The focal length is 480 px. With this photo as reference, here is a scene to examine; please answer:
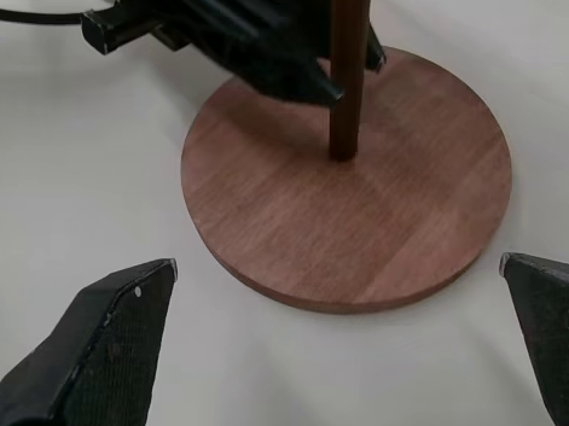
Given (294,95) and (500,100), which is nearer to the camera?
(294,95)

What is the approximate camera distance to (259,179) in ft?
0.669

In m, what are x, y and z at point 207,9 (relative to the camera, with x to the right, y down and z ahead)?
(-0.025, -0.066, 0.156)

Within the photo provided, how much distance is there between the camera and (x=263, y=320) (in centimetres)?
18.1

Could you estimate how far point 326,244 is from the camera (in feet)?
0.609

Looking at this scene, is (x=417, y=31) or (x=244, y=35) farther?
(x=417, y=31)

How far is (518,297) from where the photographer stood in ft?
0.303

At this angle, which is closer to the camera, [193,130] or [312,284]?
[312,284]

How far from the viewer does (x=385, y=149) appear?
8.20 inches

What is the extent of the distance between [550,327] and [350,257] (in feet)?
0.338

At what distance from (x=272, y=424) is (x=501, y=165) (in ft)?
0.457

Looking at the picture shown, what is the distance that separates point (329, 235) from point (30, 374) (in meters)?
0.137

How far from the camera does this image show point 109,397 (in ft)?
0.222

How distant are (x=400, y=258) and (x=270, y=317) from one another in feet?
0.179

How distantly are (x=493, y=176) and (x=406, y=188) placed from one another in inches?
1.48

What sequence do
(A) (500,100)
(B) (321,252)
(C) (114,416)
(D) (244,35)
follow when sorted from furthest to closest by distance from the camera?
1. (A) (500,100)
2. (B) (321,252)
3. (D) (244,35)
4. (C) (114,416)

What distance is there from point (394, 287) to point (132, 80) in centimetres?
17.2

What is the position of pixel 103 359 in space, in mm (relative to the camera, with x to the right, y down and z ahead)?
(-25, 20, 66)

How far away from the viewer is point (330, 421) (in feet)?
0.522

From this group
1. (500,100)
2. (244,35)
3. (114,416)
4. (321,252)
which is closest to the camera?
(114,416)

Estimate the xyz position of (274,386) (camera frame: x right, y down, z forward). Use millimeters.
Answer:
(-3, 62, 167)

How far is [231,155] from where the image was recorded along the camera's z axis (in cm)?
21.2

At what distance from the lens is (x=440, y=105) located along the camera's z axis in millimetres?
220
